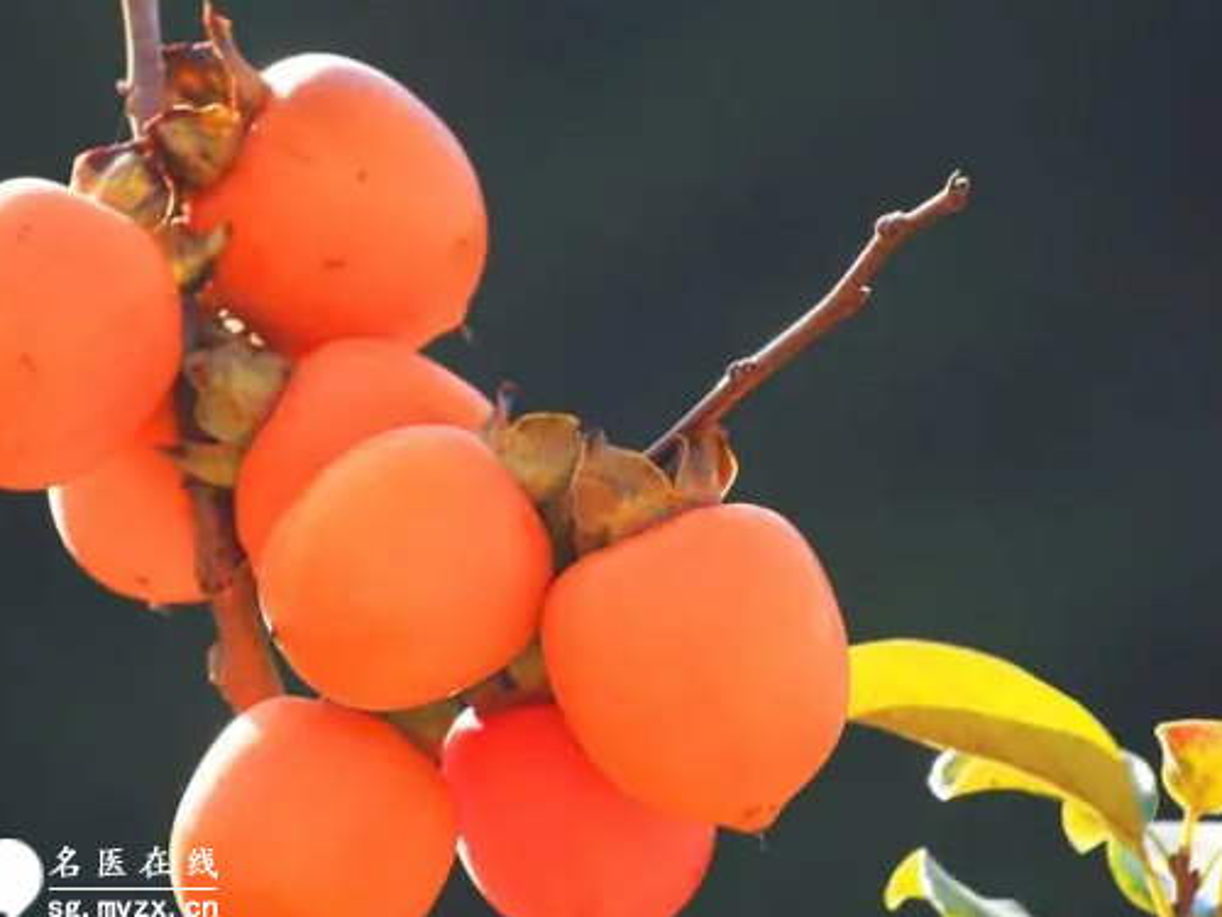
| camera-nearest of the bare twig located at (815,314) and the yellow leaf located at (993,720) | the bare twig |
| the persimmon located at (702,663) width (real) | 6.0 cm |
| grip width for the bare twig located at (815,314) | 0.5 cm |
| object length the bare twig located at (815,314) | 8.1 cm |
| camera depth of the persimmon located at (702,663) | 65.9 cm |
